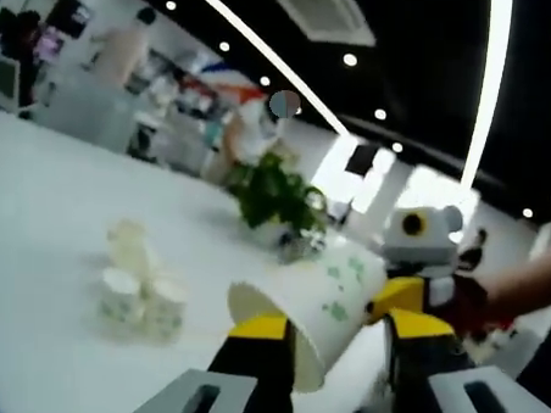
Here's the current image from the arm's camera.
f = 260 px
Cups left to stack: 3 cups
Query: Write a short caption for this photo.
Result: Gripper holding a paper cup
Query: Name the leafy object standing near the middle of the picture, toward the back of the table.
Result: A green plant
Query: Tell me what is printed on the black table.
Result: The table is white, not black, and no print is visible on it.
Query: Is the camera more than 2.2 metres away from the point at 246,215? True or false?
Result: false
Query: closest to cam between the point at 423,195 and the green potted plant at 277,194?
Result: The green potted plant at 277,194 is nearer.
Query: Can you tell how far the point at 361,221 is from the camera? I need it in meters. A rough figure will do.
Result: 5.1 metres.
Query: Between the point at 483,112 and the paper cup at 310,314, which is further from where the shot was taken?
Result: The point at 483,112, by depth.
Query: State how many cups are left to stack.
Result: There are 3 cups left to stack.
